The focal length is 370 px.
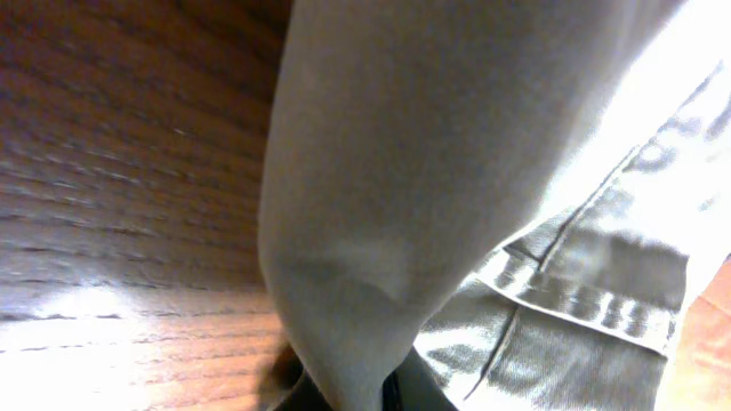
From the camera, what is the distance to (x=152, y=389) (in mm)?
82

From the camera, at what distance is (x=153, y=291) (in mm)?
66

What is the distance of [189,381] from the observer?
88 mm

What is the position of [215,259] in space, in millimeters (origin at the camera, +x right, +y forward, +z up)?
(-29, 70, -10)

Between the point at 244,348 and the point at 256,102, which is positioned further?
the point at 244,348

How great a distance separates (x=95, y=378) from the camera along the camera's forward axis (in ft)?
0.231

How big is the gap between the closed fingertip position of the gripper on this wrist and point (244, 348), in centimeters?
3.0

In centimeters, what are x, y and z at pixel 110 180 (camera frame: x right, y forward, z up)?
(-3.5, 5.0, 0.3)

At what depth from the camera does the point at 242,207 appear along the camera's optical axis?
6.6cm

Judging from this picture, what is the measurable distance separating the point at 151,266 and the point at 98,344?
0.019m

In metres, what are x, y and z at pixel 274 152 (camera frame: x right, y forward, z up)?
(-0.017, 0.067, 0.010)

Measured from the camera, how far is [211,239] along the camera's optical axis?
0.218ft

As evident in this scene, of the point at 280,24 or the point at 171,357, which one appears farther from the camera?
the point at 171,357

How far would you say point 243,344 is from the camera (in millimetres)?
91

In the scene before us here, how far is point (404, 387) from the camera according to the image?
2.35 inches

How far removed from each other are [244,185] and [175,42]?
25 mm

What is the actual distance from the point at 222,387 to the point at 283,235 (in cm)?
5.3

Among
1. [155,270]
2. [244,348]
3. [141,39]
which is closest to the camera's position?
[141,39]

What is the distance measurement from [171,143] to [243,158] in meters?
0.011

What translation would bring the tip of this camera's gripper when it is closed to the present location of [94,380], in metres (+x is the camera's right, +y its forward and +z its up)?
(-0.052, -0.024, 0.000)

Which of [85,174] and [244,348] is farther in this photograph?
[244,348]

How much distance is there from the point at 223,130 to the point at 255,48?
0.013m

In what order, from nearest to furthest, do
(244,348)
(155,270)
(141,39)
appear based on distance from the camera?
1. (141,39)
2. (155,270)
3. (244,348)

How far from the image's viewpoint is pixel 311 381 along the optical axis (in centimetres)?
6.2

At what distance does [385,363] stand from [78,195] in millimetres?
57
